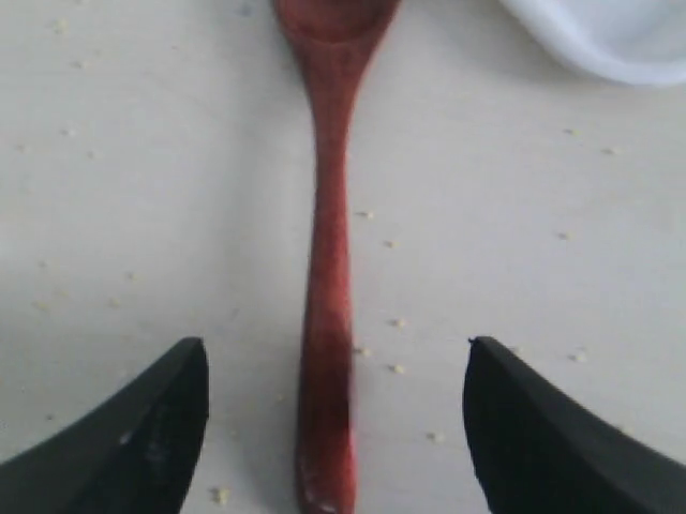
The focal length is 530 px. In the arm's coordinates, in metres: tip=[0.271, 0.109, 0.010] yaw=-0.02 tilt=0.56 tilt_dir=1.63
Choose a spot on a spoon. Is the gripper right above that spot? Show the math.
Spoon: at (334, 36)
Spot straight below the gripper: (340, 371)
Offset right in the image ≈ -0.003 m
Offset up in the image ≈ 0.095 m
Image right, in the arm's axes = (cos(yaw), sin(yaw)) = (cos(-0.02), sin(-0.02)) = (1.000, -0.020)
Image up, in the arm's axes = (-sin(yaw), cos(yaw)) = (0.020, 1.000)
Move = offset right × image right + offset up × image up = -0.003 × (1.000, -0.020) + 0.095 × (0.020, 1.000) = (-0.001, 0.095) m
Goal = tip + move = (0.271, 0.109) + (-0.001, 0.095) = (0.270, 0.204) m
Distance to move = √((-0.001)² + 0.095²) = 0.095 m
Lined up (within 0.02 m)? 0.095 ≥ 0.02, so no
